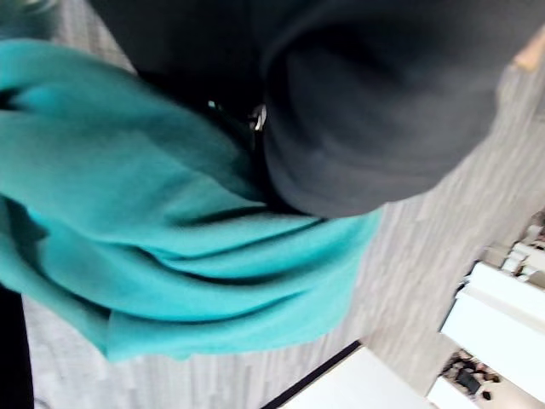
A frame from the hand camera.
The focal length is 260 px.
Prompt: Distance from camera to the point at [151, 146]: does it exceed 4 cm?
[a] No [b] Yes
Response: [b]

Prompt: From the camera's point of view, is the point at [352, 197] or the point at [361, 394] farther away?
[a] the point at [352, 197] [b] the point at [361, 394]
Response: [b]

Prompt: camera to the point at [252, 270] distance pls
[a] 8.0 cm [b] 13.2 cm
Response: [a]

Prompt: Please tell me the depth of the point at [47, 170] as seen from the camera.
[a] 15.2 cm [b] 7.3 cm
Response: [b]

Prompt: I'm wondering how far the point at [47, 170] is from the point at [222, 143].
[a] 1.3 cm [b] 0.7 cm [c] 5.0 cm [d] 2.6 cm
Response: [c]

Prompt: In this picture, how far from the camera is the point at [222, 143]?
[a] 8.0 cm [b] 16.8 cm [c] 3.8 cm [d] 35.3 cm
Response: [a]

